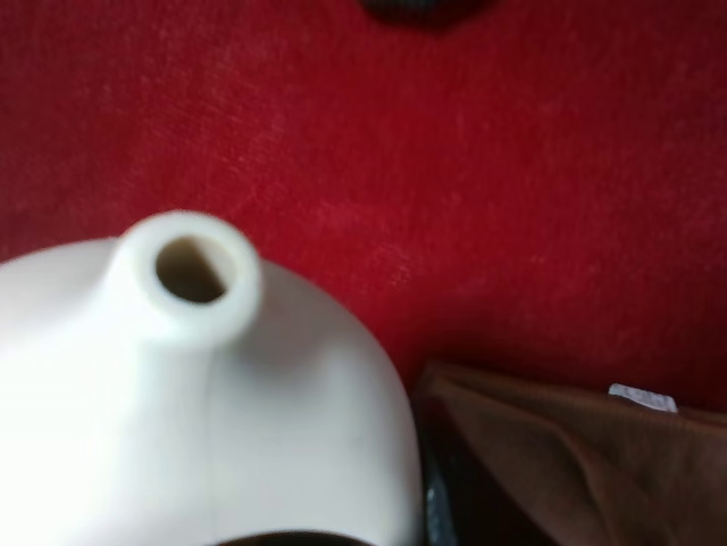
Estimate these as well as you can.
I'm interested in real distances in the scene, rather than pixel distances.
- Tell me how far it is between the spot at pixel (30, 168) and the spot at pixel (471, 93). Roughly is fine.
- 173 mm
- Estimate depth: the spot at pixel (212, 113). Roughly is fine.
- 262 mm
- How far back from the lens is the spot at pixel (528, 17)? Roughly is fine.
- 253 mm
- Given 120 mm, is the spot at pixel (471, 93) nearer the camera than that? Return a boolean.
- false
